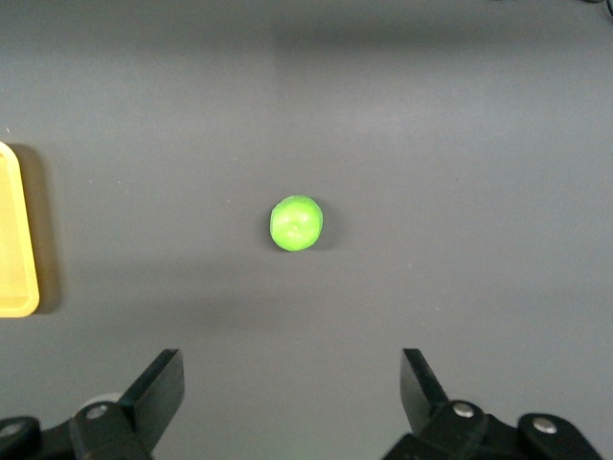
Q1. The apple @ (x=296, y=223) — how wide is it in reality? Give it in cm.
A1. 7.2cm

